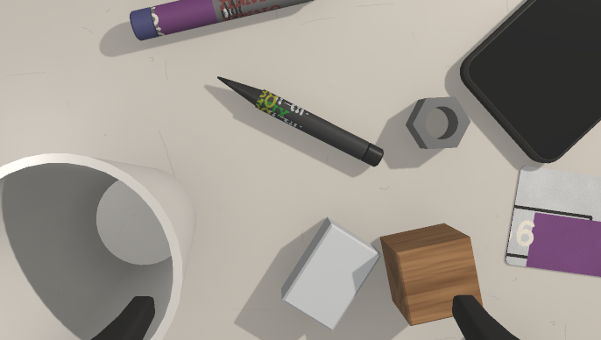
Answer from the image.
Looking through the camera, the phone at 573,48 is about 0.244 meters away.
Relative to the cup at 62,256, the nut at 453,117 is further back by 0.035 meters.
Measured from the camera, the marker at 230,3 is 0.227 meters away.
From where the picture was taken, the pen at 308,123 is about 0.237 meters away.
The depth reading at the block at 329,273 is 0.234 meters.
